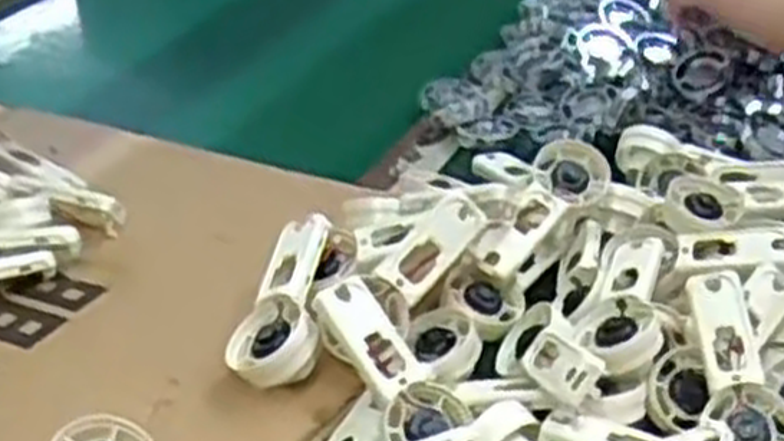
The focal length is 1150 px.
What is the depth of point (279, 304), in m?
0.51
